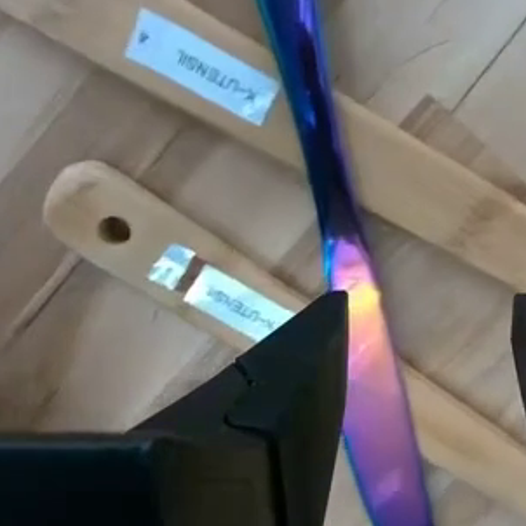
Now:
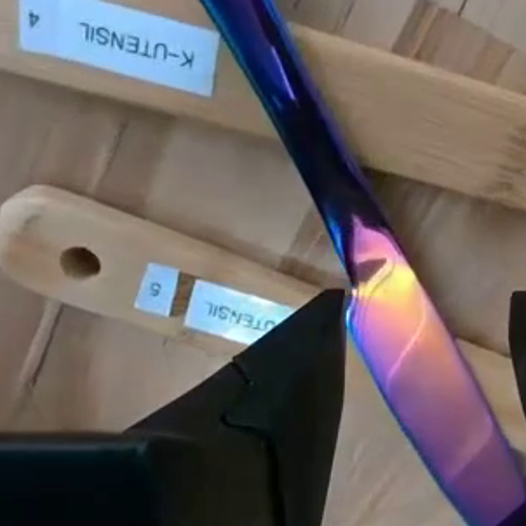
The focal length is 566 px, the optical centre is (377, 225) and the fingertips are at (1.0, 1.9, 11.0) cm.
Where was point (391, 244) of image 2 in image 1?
[368, 268]
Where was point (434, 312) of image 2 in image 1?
[386, 329]
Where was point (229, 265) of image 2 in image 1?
[233, 259]
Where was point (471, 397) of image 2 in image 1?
[399, 415]
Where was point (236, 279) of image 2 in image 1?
[237, 272]
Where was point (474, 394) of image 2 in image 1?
[403, 412]
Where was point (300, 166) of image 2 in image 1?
[314, 194]
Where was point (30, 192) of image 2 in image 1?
[89, 164]
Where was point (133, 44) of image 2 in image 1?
[213, 74]
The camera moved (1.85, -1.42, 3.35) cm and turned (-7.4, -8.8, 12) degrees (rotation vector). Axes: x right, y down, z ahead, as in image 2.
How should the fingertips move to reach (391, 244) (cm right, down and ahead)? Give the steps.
Match in image 1: (368, 268)
Lens distortion: small
Corrected for the turn = (368, 268) rotated by (7.4, 8.8, -12) degrees = (456, 187)
Parallax in x = 456 - 391 = 65 px
Pixels from centre = 456 - 377 = 79 px
Depth = (focal length * move right - pixels from centre * move ahead) / parallax = (566 * 1.85 - 79 * 3.35) / 65 = (1047.1 - 264.65) / 65 = 782.45 / 65 = 12.0 cm
Right of the camera = (x - centre x) * depth / focal length = (391 - 377) * 12.0 / 566 = 0.3 cm
Down from the camera = (y - centre y) * depth / focal length = (244 - 225) * 12.0 / 566 = 0.4 cm
From the fingertips = (right, down, depth) - fingertips = (0.3, 0.4, 12.0) - (1.0, 1.9, 11.0) = (-0.7, -1.5, 1.0) cm
Between the fingers? no
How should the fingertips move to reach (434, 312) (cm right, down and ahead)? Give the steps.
Match in image 1: (386, 329)
Lens distortion: small
Corrected for the turn = (386, 329) rotated by (7.4, 8.8, -12) degrees = (487, 243)
Parallax in y = 243 - 312 = -69 px
Pixels from centre = 243 - 225 = 18 px
Depth = (focal length * move down - pixels from centre * move ahead) / parallax = (566 * (-1.42) - 18 * 3.35) / (-69) = (-803.72 - 60.3) / (-69) = -864.02 / (-69) = 12.5 cm
Right of the camera = (x - centre x) * depth / focal length = (434 - 377) * 12.5 / 566 = 1.3 cm
Down from the camera = (y - centre y) * depth / focal length = (312 - 225) * 12.5 / 566 = 1.9 cm
From the fingertips = (right, down, depth) - fingertips = (1.3, 1.9, 12.5) - (1.0, 1.9, 11.0) = (0.3, 0.0, 1.5) cm
Between the fingers? maybe
